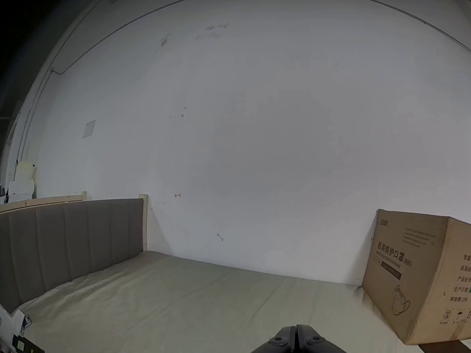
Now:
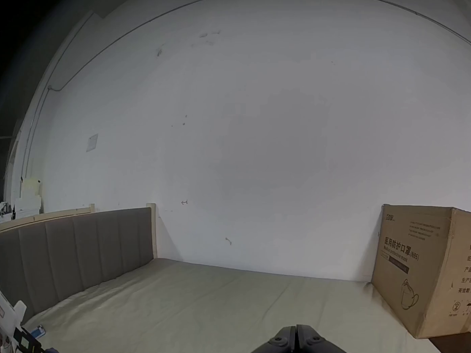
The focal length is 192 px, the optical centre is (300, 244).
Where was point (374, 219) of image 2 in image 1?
[368, 223]
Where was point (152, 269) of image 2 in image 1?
[141, 262]
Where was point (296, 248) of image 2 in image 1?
[288, 248]
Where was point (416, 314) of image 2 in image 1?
[407, 320]
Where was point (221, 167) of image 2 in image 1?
[218, 162]
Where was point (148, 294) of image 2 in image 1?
[136, 288]
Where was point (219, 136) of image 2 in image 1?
[217, 129]
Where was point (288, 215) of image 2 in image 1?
[283, 214]
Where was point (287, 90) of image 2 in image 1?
[290, 88]
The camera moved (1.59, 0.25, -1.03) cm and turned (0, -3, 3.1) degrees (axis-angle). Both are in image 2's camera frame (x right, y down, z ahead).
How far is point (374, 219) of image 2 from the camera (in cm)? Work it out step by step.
Same point in image 1: (368, 223)
Lens distortion: small
Without the rotation = (368, 223) rotated by (0, 3, -3.1) degrees = (378, 219)
Disparity in x = 378 - 374 = 4 px, too small to triangulate
Estimated depth ≈ 111.6 cm
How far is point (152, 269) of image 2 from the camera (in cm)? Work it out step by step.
Same point in image 1: (141, 262)
Lens distortion: too large to triangulate
Estimated depth ≈ 92.7 cm
